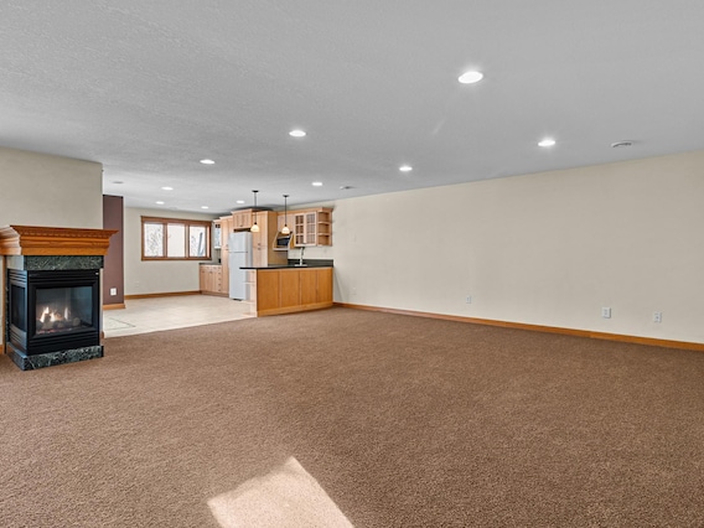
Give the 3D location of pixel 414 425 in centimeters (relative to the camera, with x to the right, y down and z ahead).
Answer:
(42, 108, 277)

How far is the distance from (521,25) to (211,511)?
9.40 feet

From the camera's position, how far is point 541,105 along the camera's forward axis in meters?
3.47

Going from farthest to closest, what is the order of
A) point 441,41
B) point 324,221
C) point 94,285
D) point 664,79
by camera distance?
point 324,221, point 94,285, point 664,79, point 441,41

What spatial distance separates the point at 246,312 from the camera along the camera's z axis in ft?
26.5

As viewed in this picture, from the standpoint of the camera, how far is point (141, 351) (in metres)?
4.87

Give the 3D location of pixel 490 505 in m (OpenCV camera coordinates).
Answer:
(0.63, 1.10, 1.89)

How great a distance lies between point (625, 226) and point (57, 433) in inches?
251

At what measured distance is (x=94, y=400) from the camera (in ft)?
10.5

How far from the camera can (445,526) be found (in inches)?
68.4

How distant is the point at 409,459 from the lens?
2313 millimetres

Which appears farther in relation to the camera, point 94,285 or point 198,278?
point 198,278

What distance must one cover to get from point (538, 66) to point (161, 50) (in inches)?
93.9

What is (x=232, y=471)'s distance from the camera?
7.11 feet

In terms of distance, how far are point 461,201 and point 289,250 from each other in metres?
4.72

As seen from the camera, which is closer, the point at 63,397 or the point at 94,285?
the point at 63,397

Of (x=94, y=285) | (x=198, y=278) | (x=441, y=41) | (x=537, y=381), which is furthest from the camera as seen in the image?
(x=198, y=278)

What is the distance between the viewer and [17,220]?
484 cm

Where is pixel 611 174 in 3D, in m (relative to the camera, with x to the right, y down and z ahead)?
(3.47, -1.20, 5.58)

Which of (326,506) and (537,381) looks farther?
(537,381)

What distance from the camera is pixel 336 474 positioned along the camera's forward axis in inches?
84.6

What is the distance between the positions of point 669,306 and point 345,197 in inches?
230

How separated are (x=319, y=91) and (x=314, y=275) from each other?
606 cm
